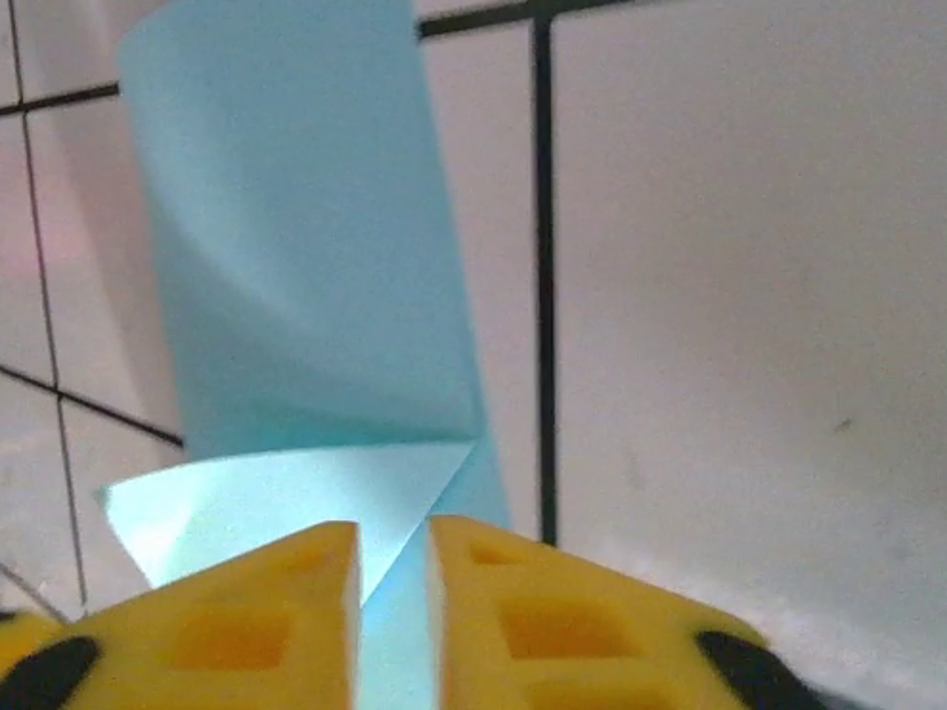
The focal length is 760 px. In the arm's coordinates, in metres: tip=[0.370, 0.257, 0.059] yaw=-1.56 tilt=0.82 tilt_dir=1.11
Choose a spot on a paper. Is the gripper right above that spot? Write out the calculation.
Paper: pixel (308, 236)
Going straight down, the gripper lands at: (580, 457)
Error right in the picture: about -0.065 m
Error up in the picture: about 0.036 m
Picture right, in the arm's axes = (cos(yaw), sin(yaw)) = (cos(-1.56), sin(-1.56)) = (0.011, -1.000)
Picture up, in the arm's axes = (-sin(yaw), cos(yaw)) = (1.000, 0.011)
Move = error right * picture right + error up * picture up = -0.065 * (0.011, -1.000) + 0.036 * (1.000, 0.011) = (0.035, 0.065) m
Goal = tip + move = (0.370, 0.257) + (0.035, 0.065) = (0.405, 0.322) m
Length of the move = sqrt(0.035^2 + 0.065^2) = 0.074 m
Lined up (within 0.02 m)? 0.074 >= 0.02, so no
